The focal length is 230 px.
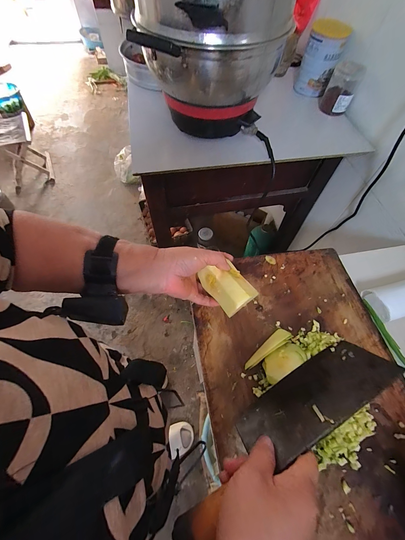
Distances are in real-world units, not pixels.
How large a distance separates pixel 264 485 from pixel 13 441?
19.0 cm

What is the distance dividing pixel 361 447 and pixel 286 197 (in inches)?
28.01

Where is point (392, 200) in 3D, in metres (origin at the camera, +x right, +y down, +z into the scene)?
(0.483, -0.174, 0.592)

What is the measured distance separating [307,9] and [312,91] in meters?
0.281

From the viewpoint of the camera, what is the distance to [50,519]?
0.443 ft

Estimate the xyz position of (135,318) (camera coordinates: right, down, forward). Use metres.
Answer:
(-0.365, 0.266, 1.280)

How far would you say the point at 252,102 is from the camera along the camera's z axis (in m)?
0.519

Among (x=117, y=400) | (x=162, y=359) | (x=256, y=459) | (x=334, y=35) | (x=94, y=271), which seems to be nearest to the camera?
(x=256, y=459)

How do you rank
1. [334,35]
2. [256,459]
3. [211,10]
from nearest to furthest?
[256,459], [211,10], [334,35]

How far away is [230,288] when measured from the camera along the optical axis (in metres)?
0.329

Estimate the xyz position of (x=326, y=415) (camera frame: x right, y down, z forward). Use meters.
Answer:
(0.130, 0.152, 0.243)

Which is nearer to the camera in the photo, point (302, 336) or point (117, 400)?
point (117, 400)

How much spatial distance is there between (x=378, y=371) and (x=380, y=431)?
0.509ft

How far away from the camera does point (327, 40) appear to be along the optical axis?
1.966 ft

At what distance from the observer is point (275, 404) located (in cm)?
29.2

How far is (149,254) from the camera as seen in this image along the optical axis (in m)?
0.300

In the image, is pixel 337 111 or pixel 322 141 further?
pixel 322 141

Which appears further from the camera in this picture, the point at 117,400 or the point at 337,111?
the point at 337,111

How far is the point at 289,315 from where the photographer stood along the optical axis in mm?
409

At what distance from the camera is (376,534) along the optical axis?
27.8 centimetres

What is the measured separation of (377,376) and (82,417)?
293 mm

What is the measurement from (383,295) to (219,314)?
0.302 metres

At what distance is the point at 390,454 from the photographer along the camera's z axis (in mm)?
319
